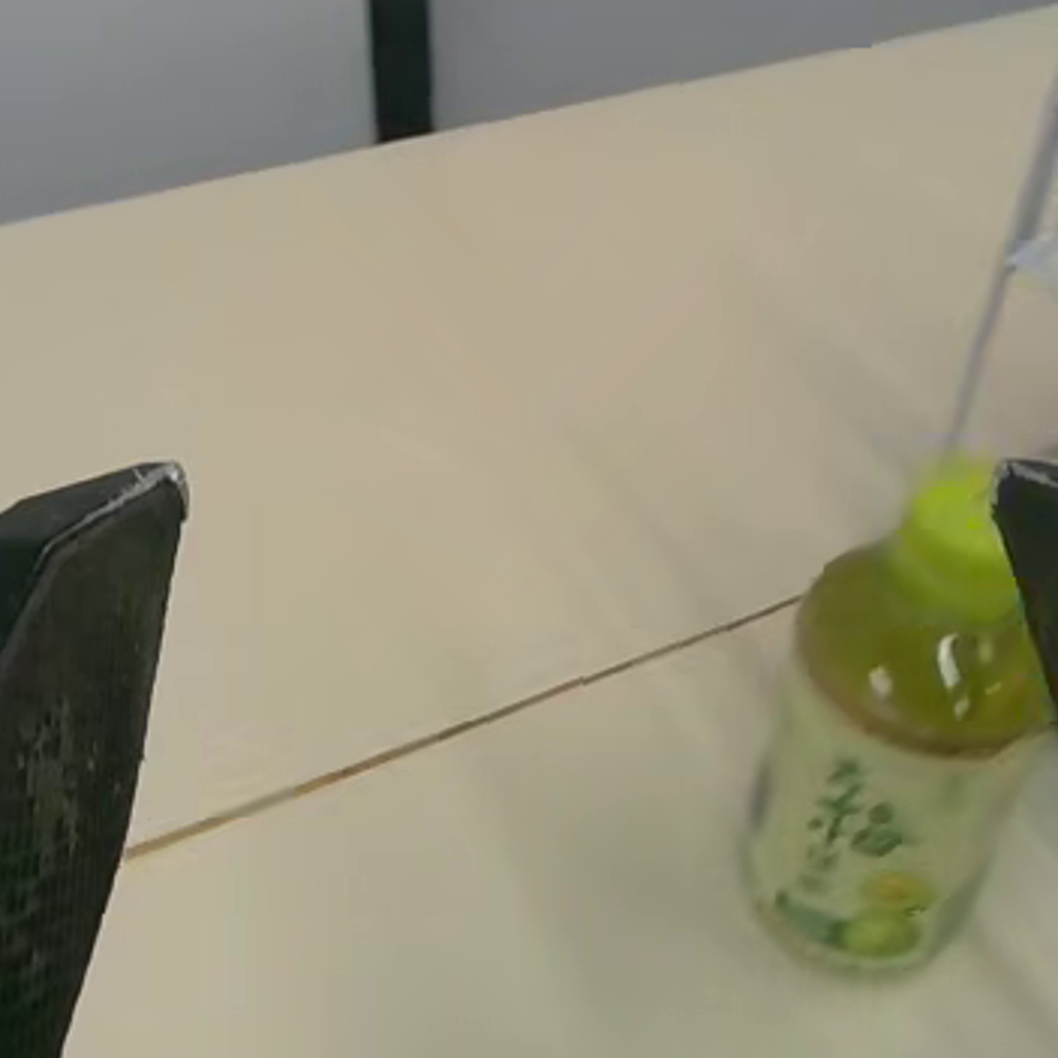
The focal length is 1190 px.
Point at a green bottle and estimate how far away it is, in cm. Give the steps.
Location: (918, 713)
Edge pixels: (785, 686), (1034, 742)
Span in pixels = sqrt((1034 - 785)^2 + (742 - 686)^2) = 255 px
True span ≈ 5.3 cm
Depth = focal length * true span / span in pixels = 1190 * 5.3 / 255 = 24.7 cm
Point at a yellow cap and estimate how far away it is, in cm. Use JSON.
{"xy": [951, 548], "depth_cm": 24.0}
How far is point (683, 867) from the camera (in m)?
0.35
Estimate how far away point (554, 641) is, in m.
0.41
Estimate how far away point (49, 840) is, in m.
0.07
